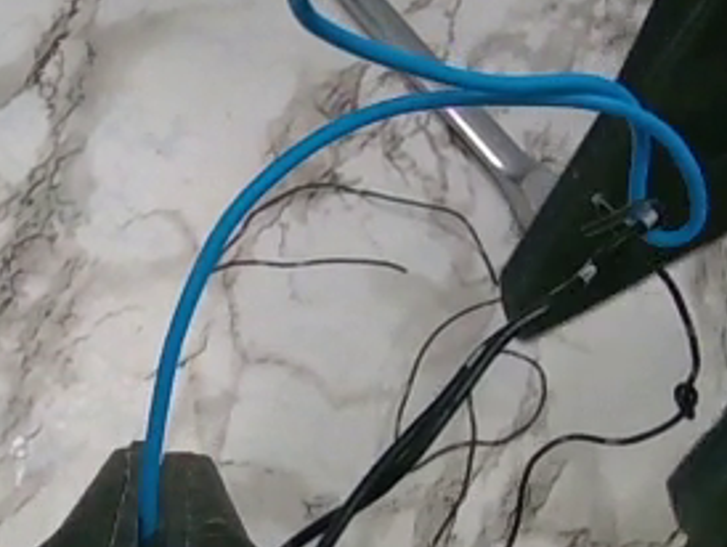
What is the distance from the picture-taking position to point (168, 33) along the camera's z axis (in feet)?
1.40

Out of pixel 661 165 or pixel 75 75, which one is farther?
pixel 75 75

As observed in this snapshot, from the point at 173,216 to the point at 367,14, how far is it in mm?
143

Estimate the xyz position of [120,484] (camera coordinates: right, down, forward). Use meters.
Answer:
(-0.029, 0.025, 0.122)

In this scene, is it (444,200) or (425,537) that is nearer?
(425,537)

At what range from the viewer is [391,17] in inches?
18.48

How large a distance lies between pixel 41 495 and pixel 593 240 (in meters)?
0.19

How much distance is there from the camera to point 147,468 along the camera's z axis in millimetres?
130

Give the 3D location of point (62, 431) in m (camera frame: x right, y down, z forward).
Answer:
(-0.098, 0.051, 0.326)

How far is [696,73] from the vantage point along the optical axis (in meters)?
0.20

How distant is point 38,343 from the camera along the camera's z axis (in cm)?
33.7

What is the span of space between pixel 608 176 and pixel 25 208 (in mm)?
230

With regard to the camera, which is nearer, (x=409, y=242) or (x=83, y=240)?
(x=83, y=240)

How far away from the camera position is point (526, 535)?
0.38 m

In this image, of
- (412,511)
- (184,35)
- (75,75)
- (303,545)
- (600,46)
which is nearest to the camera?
(303,545)

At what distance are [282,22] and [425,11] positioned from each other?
0.07m

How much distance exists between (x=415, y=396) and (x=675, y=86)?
20.7 centimetres

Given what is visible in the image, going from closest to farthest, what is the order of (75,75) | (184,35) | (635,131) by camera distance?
(635,131), (75,75), (184,35)

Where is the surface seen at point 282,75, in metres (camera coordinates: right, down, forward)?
(-0.035, -0.082, 0.439)

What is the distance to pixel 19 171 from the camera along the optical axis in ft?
1.21

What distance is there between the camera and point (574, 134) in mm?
488

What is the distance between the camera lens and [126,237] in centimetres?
37.2
